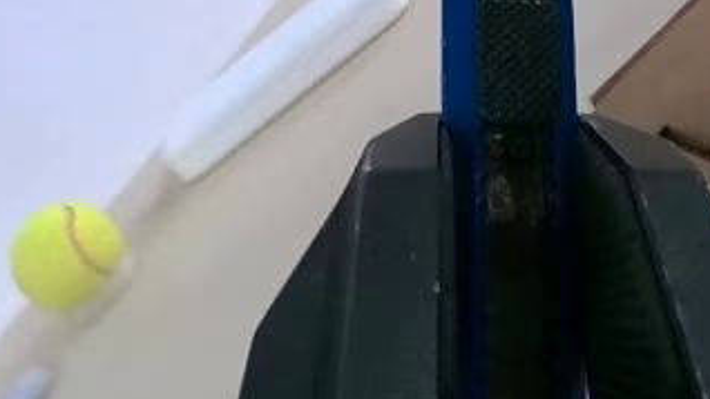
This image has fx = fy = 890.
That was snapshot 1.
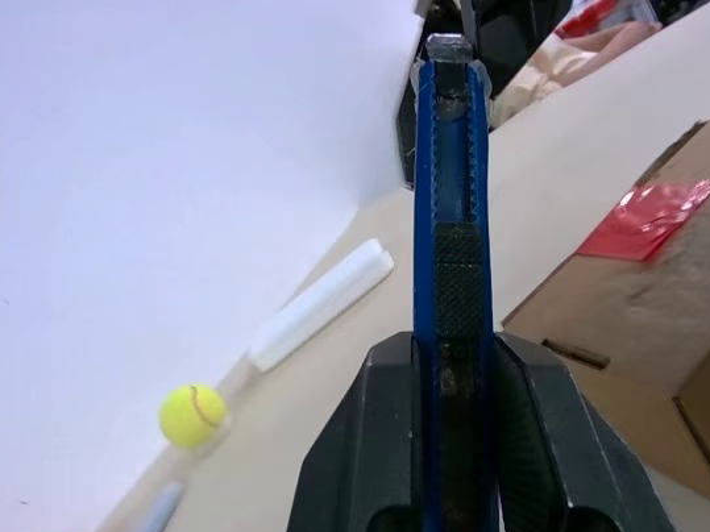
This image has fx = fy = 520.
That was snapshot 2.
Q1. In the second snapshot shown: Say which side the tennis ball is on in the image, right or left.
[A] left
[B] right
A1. A

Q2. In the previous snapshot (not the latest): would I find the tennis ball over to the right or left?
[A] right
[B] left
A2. B

